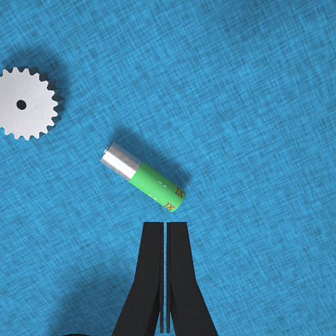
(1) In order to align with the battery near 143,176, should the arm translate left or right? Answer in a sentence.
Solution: Relative to my fingers, the battery near 143,176 is on my left.
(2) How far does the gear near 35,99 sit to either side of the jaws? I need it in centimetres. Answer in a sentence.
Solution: The left-right offset of the gear near 35,99 with respect to the end effector is 8.5cm left.
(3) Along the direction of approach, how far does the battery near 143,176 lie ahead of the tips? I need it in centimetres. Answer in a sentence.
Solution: Depth-wise, along the approach, the battery near 143,176 lies in front of the fingers by 9.2cm.
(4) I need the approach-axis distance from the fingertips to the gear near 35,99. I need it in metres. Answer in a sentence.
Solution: Ignoring sideways offset, the gear near 35,99 is ahead of the fingertips along the tool axis by 0.109m.
